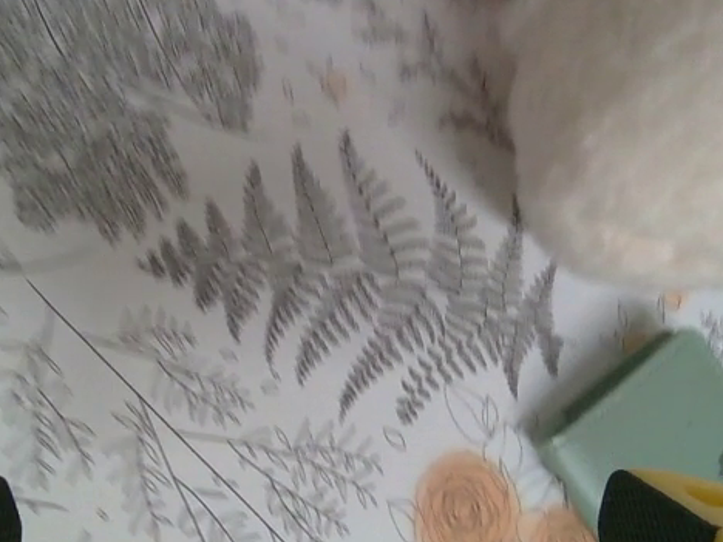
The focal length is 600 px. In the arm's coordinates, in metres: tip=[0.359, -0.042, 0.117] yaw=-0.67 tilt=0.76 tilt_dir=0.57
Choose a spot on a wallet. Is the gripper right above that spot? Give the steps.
Wallet: pixel (669, 426)
Going straight down, the gripper lands at: (210, 470)
Offset right in the image ≈ 0.156 m
Offset up in the image ≈ 0.011 m
Image right, in the arm's axes = (cos(yaw), sin(yaw)) = (cos(-0.67), sin(-0.67)) = (0.784, -0.621)
Image up, in the arm's axes = (-sin(yaw), cos(yaw)) = (0.621, 0.784)
Move = offset right * image right + offset up * image up = 0.156 * (0.784, -0.621) + 0.011 * (0.621, 0.784) = (0.129, -0.088) m
Goal = tip + move = (0.359, -0.042) + (0.129, -0.088) = (0.488, -0.130) m
Length of the move = sqrt(0.129^2 + (-0.088)^2) = 0.156 m
Lined up (within 0.02 m)? 0.156 >= 0.02, so no
